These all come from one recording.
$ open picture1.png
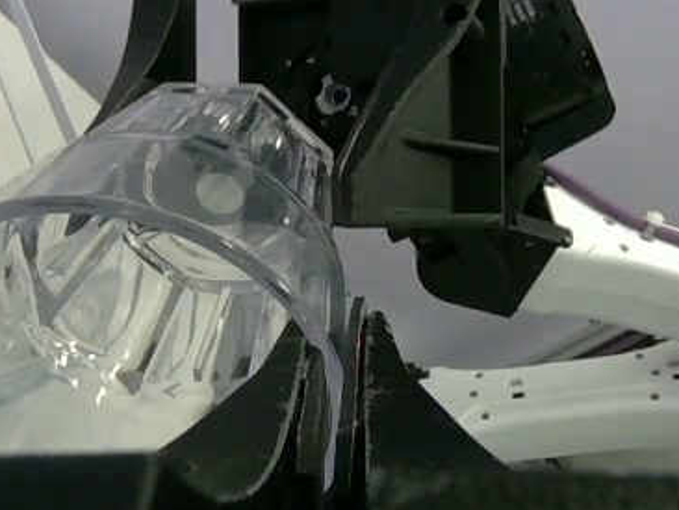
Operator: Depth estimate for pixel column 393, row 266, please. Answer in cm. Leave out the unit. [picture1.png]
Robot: 79.6
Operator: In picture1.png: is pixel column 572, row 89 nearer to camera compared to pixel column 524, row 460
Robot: yes
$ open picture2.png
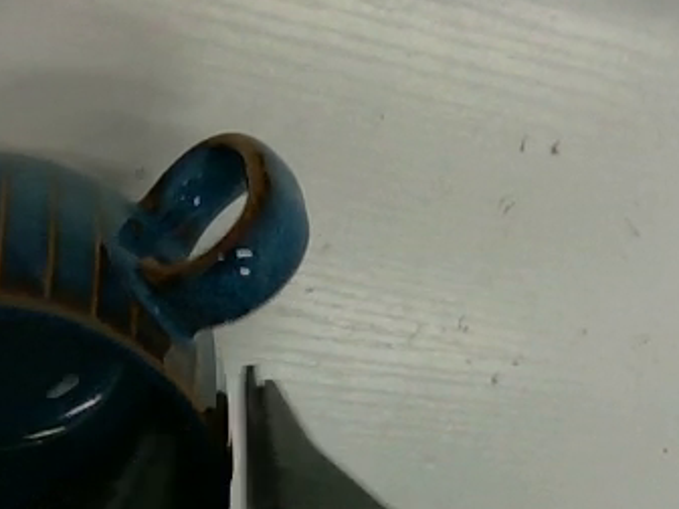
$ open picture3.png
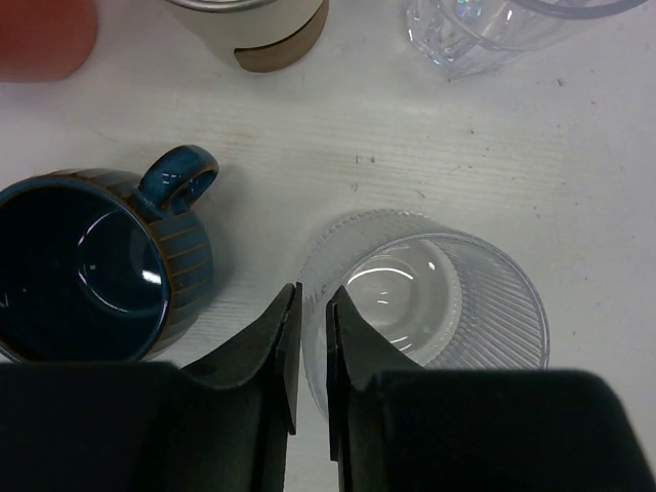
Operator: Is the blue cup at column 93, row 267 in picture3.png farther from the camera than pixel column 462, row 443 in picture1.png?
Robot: yes
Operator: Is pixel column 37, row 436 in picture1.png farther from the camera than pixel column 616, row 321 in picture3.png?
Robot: no
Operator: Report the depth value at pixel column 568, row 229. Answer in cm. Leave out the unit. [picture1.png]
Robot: 36.5
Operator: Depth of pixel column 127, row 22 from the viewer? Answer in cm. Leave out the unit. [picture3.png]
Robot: 19.4
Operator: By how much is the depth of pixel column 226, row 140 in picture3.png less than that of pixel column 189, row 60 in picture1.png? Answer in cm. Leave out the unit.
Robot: 6.0
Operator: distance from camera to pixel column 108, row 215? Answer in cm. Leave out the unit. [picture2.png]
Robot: 12.7
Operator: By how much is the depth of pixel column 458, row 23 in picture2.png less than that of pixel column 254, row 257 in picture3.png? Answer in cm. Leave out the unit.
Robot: 3.2
